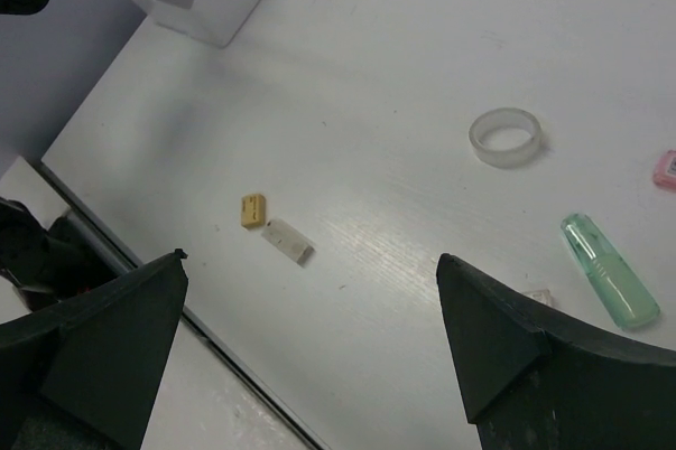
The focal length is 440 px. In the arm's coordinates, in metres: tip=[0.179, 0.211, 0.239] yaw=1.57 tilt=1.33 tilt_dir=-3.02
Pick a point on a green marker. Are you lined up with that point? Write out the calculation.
Green marker: at (609, 270)
Where the gripper would land if it went straight down: (449, 345)
Gap right in the image ≈ 0.114 m
Gap up in the image ≈ 0.042 m
Image right, in the arm's axes = (cos(yaw), sin(yaw)) = (cos(1.57), sin(1.57)) = (0.001, 1.000)
Image up, in the arm's axes = (-sin(yaw), cos(yaw)) = (-1.000, 0.001)
Move = gap right * image right + gap up * image up = 0.114 * (0.001, 1.000) + 0.042 * (-1.000, 0.001) = (-0.042, 0.114) m
Goal = tip + move = (0.179, 0.211) + (-0.042, 0.114) = (0.137, 0.325) m
Distance to move = sqrt((-0.042)^2 + 0.114^2) = 0.121 m
Lined up (within 0.02 m)? 0.121 >= 0.02, so no
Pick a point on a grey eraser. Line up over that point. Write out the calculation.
Grey eraser: at (288, 241)
Where the gripper would land if it went straight down: (449, 345)
Gap right in the image ≈ -0.137 m
Gap up in the image ≈ 0.102 m
Image right, in the arm's axes = (cos(yaw), sin(yaw)) = (cos(1.57), sin(1.57)) = (0.001, 1.000)
Image up, in the arm's axes = (-sin(yaw), cos(yaw)) = (-1.000, 0.001)
Move = gap right * image right + gap up * image up = -0.137 * (0.001, 1.000) + 0.102 * (-1.000, 0.001) = (-0.102, -0.137) m
Goal = tip + move = (0.179, 0.211) + (-0.102, -0.137) = (0.077, 0.074) m
Distance to move = sqrt((-0.102)^2 + (-0.137)^2) = 0.171 m
Lined up before the move (within 0.02 m)? 0.171 >= 0.02, so no
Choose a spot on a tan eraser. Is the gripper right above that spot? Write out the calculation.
Tan eraser: at (253, 211)
Where the gripper would land if it went straight down: (449, 345)
Gap right in the image ≈ -0.179 m
Gap up in the image ≈ 0.140 m
Image right, in the arm's axes = (cos(yaw), sin(yaw)) = (cos(1.57), sin(1.57)) = (0.001, 1.000)
Image up, in the arm's axes = (-sin(yaw), cos(yaw)) = (-1.000, 0.001)
Move = gap right * image right + gap up * image up = -0.179 * (0.001, 1.000) + 0.140 * (-1.000, 0.001) = (-0.140, -0.179) m
Goal = tip + move = (0.179, 0.211) + (-0.140, -0.179) = (0.039, 0.032) m
Distance to move = sqrt((-0.140)^2 + (-0.179)^2) = 0.227 m
Lined up (within 0.02 m)? 0.227 >= 0.02, so no
